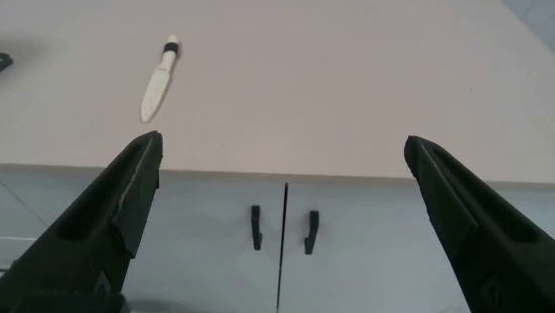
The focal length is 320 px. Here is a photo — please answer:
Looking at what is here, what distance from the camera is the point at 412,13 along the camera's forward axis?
2.038 ft

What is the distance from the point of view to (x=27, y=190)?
406 millimetres

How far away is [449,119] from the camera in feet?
1.374

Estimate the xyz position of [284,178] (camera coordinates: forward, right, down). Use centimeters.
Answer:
(35.7, 0.7, 2.4)

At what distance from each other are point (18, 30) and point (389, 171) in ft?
2.107

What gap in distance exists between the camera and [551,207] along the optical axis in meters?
0.392

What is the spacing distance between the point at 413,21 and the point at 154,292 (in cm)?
81.6

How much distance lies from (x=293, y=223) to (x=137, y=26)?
0.430m

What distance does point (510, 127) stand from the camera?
1.350 ft

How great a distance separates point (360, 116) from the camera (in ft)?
1.374

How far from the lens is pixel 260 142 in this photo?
1.254ft

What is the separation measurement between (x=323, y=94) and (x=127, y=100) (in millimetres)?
265

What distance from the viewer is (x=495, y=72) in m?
0.491

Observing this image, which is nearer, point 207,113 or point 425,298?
point 207,113

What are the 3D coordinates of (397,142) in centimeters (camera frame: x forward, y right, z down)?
(38.9, 14.2, -1.6)

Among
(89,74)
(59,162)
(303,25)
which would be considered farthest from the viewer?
(303,25)

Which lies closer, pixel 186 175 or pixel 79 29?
pixel 186 175

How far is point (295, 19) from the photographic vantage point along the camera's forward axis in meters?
0.589

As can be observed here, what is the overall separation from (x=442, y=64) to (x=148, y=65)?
0.447 metres

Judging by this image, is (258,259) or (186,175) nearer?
(186,175)

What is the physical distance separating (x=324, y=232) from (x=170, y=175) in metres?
0.236

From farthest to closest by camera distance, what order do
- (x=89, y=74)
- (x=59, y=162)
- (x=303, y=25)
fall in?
(x=303, y=25) > (x=89, y=74) > (x=59, y=162)

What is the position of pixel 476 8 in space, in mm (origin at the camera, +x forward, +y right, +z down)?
(636, 385, -287)
